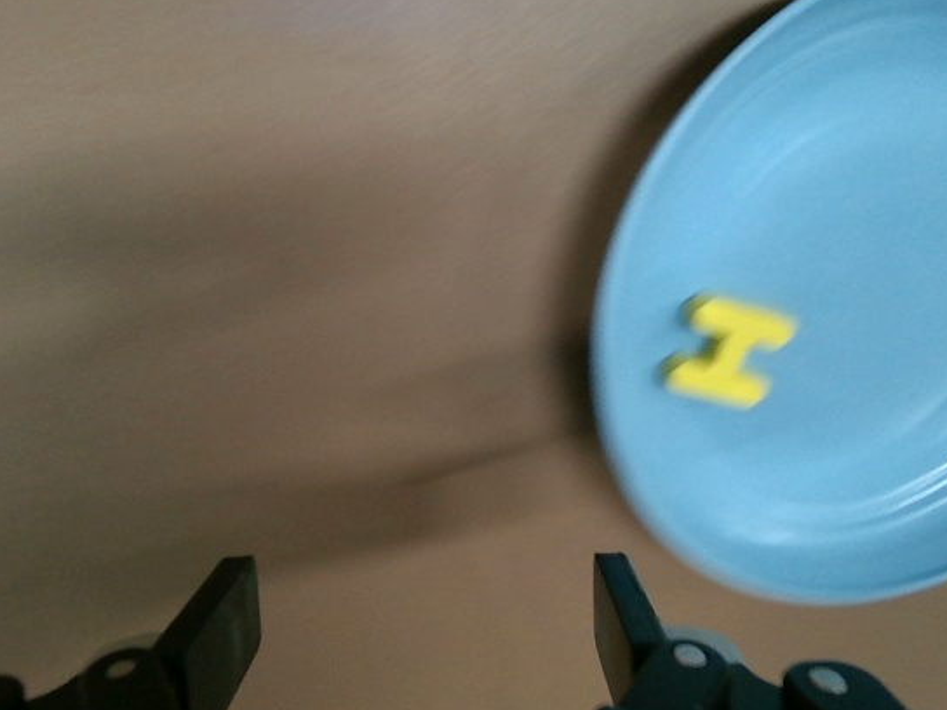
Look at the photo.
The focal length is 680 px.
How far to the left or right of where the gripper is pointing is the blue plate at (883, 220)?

13.7 cm right.

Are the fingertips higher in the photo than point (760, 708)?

Yes.

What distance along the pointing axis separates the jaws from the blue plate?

4.9 cm.

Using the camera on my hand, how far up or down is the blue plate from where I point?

8.7 cm up.

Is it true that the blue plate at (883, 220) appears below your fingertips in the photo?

No.

